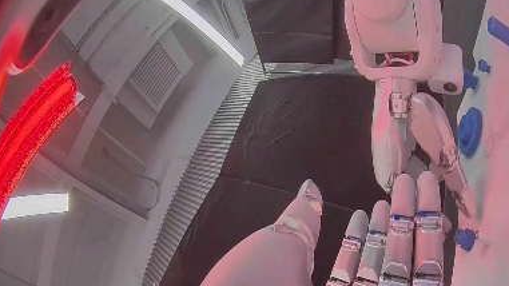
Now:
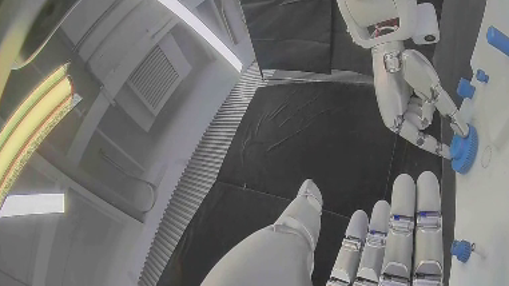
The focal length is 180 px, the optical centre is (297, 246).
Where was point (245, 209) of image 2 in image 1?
[248, 202]
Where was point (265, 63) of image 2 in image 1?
[266, 56]
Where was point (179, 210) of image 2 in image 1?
[183, 206]
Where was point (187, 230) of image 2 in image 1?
[191, 225]
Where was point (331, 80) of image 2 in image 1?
[334, 73]
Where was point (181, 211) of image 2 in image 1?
[185, 207]
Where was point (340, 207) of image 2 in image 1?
[342, 201]
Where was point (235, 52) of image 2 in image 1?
[237, 47]
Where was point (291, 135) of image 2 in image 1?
[294, 128]
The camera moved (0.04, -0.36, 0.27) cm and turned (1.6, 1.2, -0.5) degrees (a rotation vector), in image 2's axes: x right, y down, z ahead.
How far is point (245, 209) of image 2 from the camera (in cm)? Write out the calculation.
Same point in image 1: (248, 202)
Lens distortion: too large to triangulate
Depth by eye: about 94.3 cm
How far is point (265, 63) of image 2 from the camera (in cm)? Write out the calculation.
Same point in image 1: (266, 56)
Lens distortion: too large to triangulate
Depth by eye: about 110.5 cm
